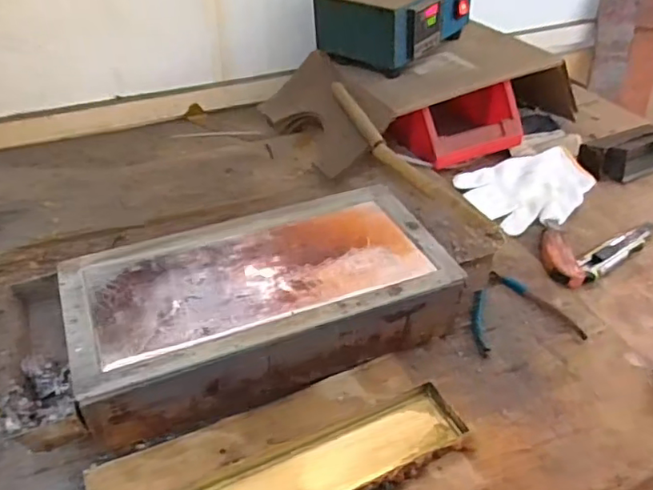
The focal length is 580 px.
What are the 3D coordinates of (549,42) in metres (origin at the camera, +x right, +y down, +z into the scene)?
(0.489, -0.443, 1.269)

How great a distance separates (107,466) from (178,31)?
2.174ft

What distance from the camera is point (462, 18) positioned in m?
0.873

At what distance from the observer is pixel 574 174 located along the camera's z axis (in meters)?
0.834

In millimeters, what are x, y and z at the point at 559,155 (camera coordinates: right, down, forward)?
(341, -130, 846)

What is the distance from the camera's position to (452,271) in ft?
1.711

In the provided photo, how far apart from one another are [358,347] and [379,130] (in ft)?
1.143

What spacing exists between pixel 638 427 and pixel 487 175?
41.3 centimetres

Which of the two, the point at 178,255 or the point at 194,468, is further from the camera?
the point at 178,255

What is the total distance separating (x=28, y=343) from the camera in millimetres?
485

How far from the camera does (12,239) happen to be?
2.200ft

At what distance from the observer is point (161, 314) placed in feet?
1.554

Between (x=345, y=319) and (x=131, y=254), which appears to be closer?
(x=345, y=319)

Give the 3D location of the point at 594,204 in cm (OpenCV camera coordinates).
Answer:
(36.7, -5.5, 79.1)

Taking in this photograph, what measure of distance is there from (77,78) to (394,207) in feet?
1.829

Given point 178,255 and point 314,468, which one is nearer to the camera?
point 314,468

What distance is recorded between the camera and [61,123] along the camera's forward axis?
0.871 meters

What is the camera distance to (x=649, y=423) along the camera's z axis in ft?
1.598

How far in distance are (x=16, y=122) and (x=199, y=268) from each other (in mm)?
514

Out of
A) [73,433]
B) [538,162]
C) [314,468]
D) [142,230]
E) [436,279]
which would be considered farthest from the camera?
[538,162]

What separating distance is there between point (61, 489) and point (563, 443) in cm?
40.4

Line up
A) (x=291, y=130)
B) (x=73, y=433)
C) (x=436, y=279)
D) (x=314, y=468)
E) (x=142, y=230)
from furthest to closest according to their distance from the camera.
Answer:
1. (x=291, y=130)
2. (x=142, y=230)
3. (x=436, y=279)
4. (x=314, y=468)
5. (x=73, y=433)

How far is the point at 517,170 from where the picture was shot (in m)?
0.817
